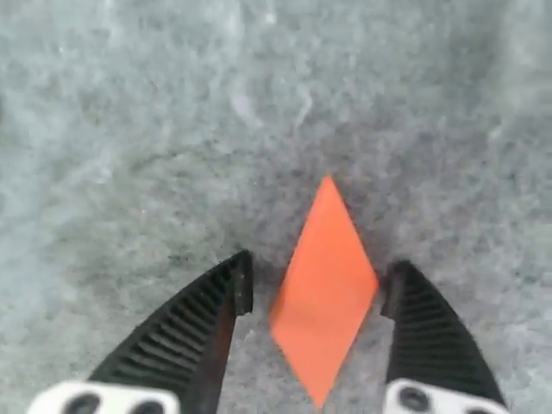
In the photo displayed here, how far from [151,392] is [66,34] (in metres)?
0.085

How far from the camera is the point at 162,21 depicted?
96 millimetres

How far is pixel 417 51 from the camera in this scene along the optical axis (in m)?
0.101

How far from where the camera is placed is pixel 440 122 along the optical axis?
107 millimetres

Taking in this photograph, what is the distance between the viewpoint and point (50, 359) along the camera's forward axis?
0.129 meters

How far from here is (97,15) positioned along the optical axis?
0.095 metres

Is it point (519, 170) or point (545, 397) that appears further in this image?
point (545, 397)

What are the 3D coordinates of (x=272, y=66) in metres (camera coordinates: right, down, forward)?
(0.000, -0.035, 0.101)

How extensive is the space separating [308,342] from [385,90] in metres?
0.076

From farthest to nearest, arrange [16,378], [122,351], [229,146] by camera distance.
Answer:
[16,378], [229,146], [122,351]

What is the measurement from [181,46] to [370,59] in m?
0.048

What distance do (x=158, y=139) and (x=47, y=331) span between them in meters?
0.074

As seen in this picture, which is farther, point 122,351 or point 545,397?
point 545,397

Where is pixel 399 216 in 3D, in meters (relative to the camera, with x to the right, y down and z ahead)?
(0.038, 0.004, 0.116)

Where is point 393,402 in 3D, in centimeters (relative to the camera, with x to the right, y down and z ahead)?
(2.2, 3.7, 7.2)

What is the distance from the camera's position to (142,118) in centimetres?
10.4

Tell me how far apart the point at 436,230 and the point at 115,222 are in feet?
0.312

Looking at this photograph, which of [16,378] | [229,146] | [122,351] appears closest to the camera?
[122,351]

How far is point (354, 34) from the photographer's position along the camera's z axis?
9.9cm

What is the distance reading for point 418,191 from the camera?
0.114 m

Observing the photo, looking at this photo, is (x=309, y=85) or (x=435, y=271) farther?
(x=435, y=271)

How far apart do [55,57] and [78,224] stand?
45mm

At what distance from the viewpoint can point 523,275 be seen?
0.408 ft
